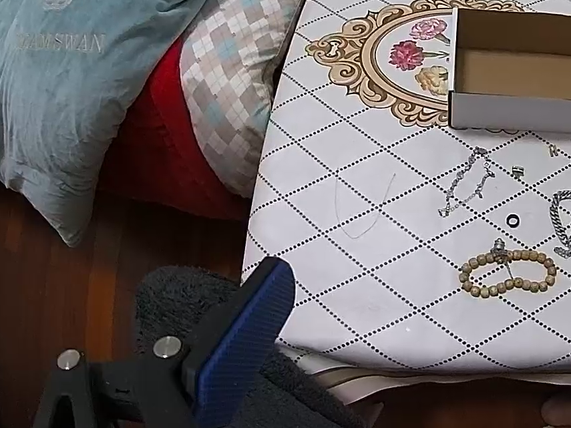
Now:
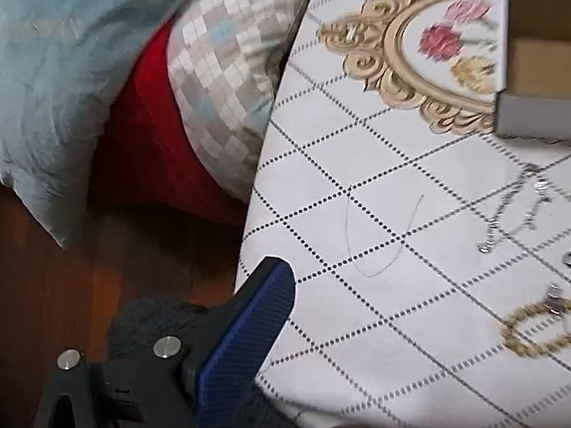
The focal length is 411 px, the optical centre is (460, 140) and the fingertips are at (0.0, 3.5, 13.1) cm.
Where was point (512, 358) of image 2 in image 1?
[468, 298]
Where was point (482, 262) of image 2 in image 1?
[442, 223]
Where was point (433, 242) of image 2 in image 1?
[403, 209]
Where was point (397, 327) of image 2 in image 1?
[377, 276]
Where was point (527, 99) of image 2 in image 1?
[473, 97]
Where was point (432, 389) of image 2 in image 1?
[406, 325]
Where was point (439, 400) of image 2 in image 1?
[412, 334]
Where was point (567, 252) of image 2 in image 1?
[509, 214]
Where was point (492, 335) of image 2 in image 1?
[452, 280]
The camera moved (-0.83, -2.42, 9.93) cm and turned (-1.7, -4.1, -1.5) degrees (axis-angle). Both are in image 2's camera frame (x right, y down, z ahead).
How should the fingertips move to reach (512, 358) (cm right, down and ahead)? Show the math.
Same point in image 1: (468, 298)
Lens distortion: too large to triangulate
Estimated depth: about 28.1 cm
Right of the camera: about 4.0 cm
Down from the camera: about 16.7 cm
Offset = (right, down, depth) - fingertips = (4.0, 16.7, 28.1) - (0.0, 3.5, 13.1) = (4.0, 13.2, 15.0) cm
Between the fingers? no
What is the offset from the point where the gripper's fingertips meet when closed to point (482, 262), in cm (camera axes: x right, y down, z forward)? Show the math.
Same point in image 1: (442, 223)
Lens distortion: small
Without the rotation = (442, 223) rotated by (1.7, 4.1, 1.5) degrees = (469, 210)
Shift in y = 210 - 262 = -52 px
Pixels from centre = 210 - 140 = 70 px
Depth = (focal length * move down - pixels from centre * move ahead) / shift = (411 * (-2.42) - 70 * 9.93) / (-52) = (-994.62 - 695.1) / (-52) = -1689.72 / (-52) = 32.5 cm
Right of the camera: about 1.8 cm
Down from the camera: about 10.0 cm
Offset = (right, down, depth) - fingertips = (1.8, 10.0, 32.5) - (0.0, 3.5, 13.1) = (1.8, 6.5, 19.4) cm
Between the fingers? no
